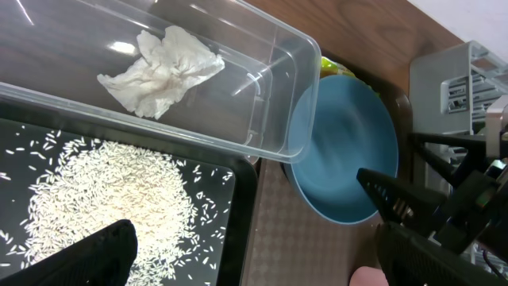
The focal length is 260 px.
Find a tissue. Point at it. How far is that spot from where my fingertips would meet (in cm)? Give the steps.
Where the fingertips would meet: pixel (253, 235), depth ≈ 9.5 cm
Tissue: pixel (177, 63), depth ≈ 27.1 cm
Ahead = object depth - fingertip depth = 27.1 - 9.5 = 17.6 cm
Right of the fingertips ≈ -8.2 cm
Down from the fingertips ≈ -11.8 cm
Total distance = √(ahead² + right² + down²) = √(17.6² + (-8.2)² + (-11.8)²) = 22.7 cm
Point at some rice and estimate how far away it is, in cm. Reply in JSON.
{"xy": [115, 182], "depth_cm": 26.0}
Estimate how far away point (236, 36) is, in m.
0.279
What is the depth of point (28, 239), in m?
0.226
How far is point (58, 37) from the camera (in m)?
0.249
